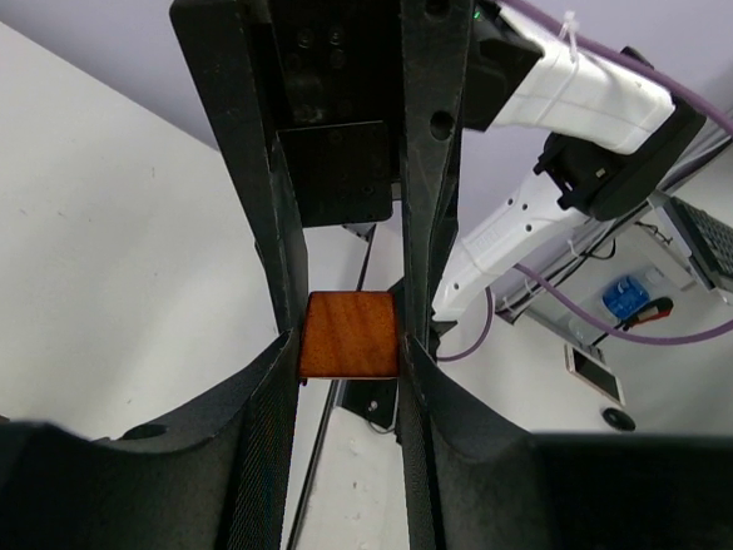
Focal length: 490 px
measured depth of the spot at pixel x=352, y=68 (inches)	6
distance camera to the spot at pixel x=405, y=80 (inches)	6
estimated 3D distance, the spot at pixel x=352, y=68 to the spot at pixel x=575, y=370 (inches)	37
